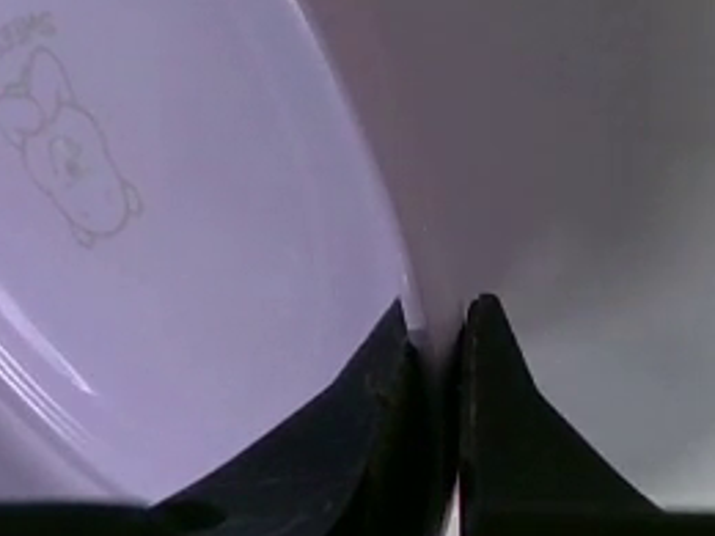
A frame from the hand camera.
The depth of the surface at (97, 53) exceeds that of the surface at (581, 449) by 88 millimeters.
Seen from the camera, the surface at (23, 358) lies at a depth of 248 millimeters.
From the lens, the surface at (644, 174) is about 166 millimeters away.
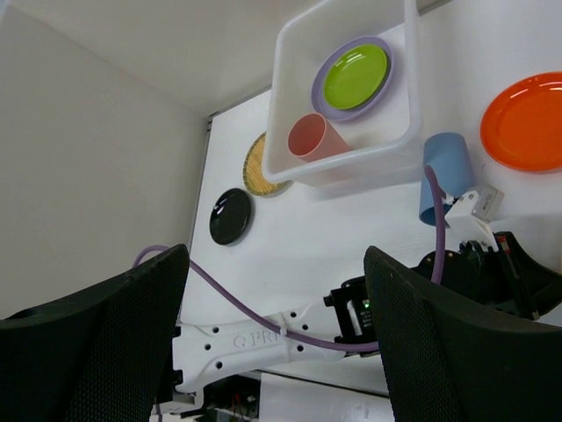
The depth of the surface at (195, 23) exceeds that of the surface at (390, 238) by 193 millimeters.
Seen from the camera, the surface at (17, 396) lies at a depth of 60 millimeters.
From the lens, the surface at (178, 346) is about 352 millimeters away.
